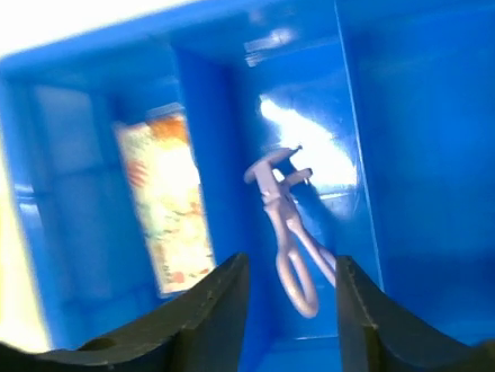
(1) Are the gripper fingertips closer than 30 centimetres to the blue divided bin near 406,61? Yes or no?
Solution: Yes
